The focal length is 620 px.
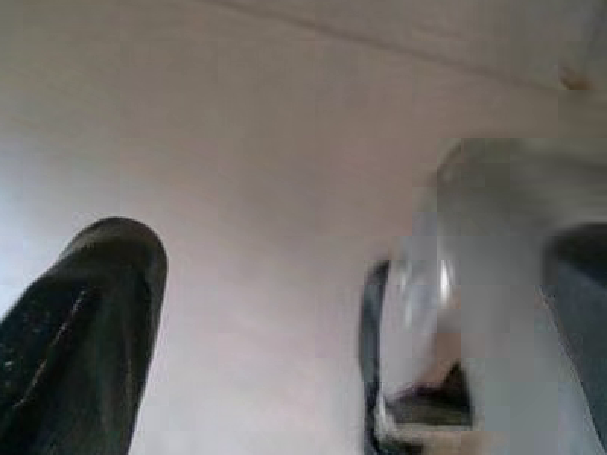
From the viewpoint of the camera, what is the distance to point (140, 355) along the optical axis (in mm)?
88

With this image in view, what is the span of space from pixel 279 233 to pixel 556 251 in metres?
0.47

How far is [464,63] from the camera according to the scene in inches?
21.30

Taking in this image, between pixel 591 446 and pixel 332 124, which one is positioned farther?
pixel 332 124

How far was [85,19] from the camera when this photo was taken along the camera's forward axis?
0.57m

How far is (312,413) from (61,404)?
0.54m

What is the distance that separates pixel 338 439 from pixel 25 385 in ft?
1.83

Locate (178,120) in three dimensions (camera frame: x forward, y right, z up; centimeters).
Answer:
(56.7, -11.4, 9.7)

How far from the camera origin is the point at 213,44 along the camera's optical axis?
0.56 metres

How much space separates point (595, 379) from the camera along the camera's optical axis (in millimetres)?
88

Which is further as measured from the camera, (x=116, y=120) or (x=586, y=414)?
(x=116, y=120)

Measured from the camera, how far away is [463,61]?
1.775 feet

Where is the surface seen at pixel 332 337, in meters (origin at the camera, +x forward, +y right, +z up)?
(0.575, 0.027, -0.101)

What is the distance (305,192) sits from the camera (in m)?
0.56

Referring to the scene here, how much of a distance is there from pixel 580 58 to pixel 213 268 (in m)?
0.38

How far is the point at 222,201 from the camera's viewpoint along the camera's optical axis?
0.57 meters

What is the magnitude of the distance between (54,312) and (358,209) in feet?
1.62

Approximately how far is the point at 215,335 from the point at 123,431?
1.673 feet

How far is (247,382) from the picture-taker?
58.5 centimetres

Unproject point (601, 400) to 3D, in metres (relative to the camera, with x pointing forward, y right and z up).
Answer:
(0.086, 0.042, -0.024)
